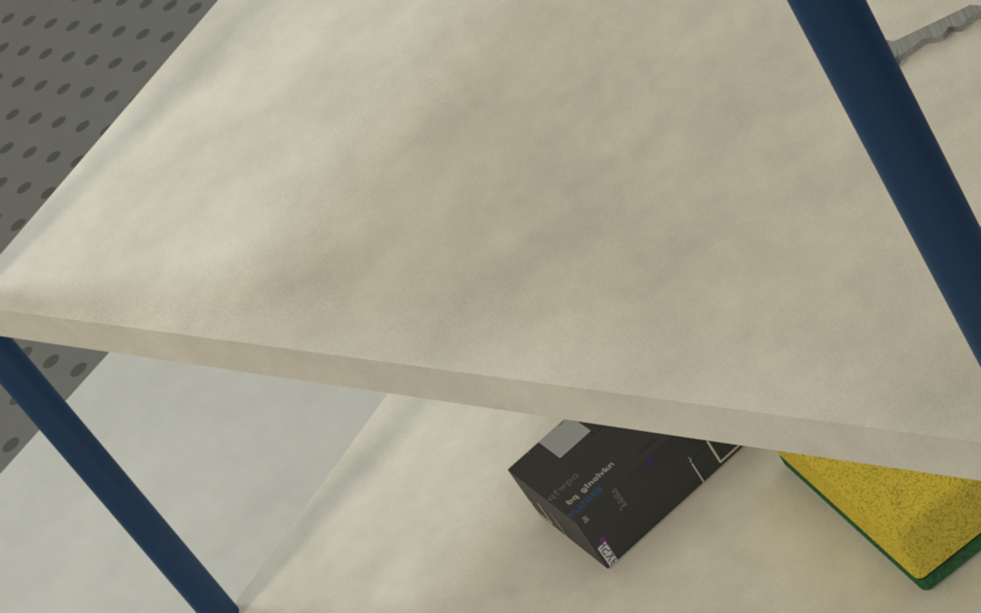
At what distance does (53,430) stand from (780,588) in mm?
298

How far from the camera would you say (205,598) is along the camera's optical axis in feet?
3.504

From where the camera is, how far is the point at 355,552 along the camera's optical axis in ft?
3.521

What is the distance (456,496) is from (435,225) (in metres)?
0.243

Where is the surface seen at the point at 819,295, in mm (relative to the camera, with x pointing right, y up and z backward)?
(95, 3, -726)

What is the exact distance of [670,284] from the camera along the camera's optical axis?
76.4cm

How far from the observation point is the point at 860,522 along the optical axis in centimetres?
91.9

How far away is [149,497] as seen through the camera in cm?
120.9

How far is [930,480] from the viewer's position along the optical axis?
89.1cm

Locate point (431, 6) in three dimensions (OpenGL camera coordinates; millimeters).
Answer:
(-23, 115, -962)

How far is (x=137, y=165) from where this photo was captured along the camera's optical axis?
3.232 ft

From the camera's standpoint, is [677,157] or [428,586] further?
[428,586]

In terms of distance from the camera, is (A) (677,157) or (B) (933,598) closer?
(A) (677,157)

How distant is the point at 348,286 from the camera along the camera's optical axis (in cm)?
85.0

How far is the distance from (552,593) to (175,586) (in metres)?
0.173

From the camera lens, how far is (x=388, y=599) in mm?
1040

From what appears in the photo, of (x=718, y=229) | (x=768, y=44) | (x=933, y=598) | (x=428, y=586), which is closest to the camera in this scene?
(x=718, y=229)

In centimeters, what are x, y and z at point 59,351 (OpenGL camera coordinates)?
(-46.6, -4.8, -270.9)

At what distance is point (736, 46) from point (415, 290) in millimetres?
136

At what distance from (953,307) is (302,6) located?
1.546 feet

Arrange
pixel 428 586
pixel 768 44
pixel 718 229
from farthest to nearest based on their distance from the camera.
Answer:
pixel 428 586, pixel 768 44, pixel 718 229

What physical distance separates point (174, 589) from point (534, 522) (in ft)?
0.667

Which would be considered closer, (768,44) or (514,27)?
(768,44)
